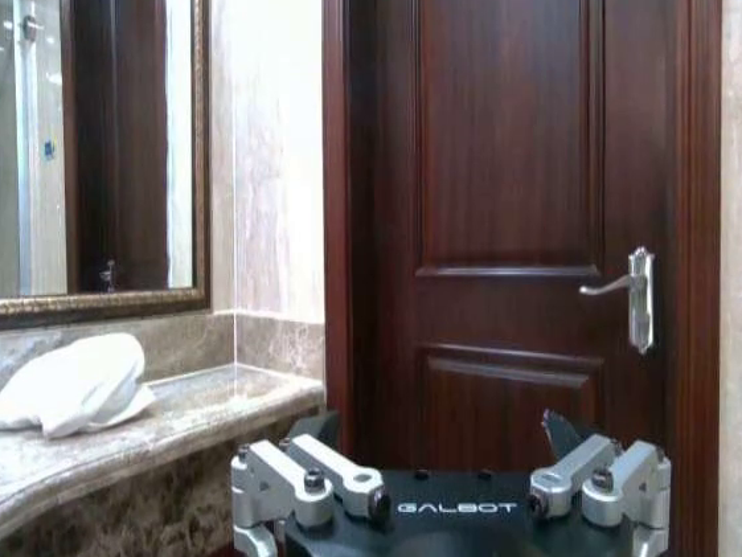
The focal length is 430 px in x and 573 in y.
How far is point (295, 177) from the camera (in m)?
1.126
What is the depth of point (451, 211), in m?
0.984
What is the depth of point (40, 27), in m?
1.855
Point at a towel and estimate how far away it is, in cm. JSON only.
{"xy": [78, 384], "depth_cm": 74.6}
